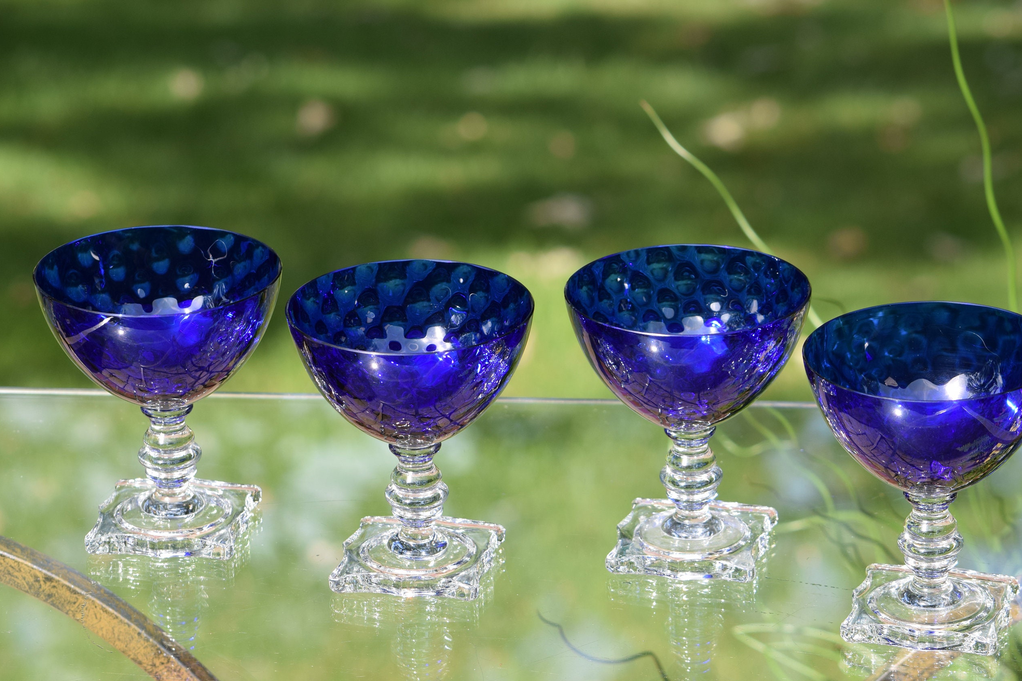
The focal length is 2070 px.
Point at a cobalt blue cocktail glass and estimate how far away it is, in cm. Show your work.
Position in the image: (930, 449)
Opposite edges: (930, 301), (930, 648)
Size in pixels = 648 - 301 = 347 px
True size ≈ 12.2 cm
Depth = focal length · true size / size in pixels = 2070 · 12.2 / 347 = 72.8 cm
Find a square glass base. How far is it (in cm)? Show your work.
Position in the image: (929, 620)
Opposite edges: (848, 615), (1009, 612)
Size in pixels = √((1009 - 848)² + (615 - 612)²) = 161 px
True size ≈ 5.7 cm
Depth = focal length · true size / size in pixels = 2070 · 5.7 / 161 = 73.3 cm
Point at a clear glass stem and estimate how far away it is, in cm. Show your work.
Position in the image: (930, 550)
Opposite edges: (929, 495), (933, 608)
Size in pixels = √((933 - 929)² + (608 - 495)²) = 113 px
True size ≈ 3.9 cm
Depth = focal length · true size / size in pixels = 2070 · 3.9 / 113 = 71.4 cm
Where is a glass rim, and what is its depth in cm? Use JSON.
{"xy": [933, 400], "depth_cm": 70.9}
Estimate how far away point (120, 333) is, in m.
0.736
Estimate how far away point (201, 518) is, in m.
0.803
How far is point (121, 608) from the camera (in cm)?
75.5
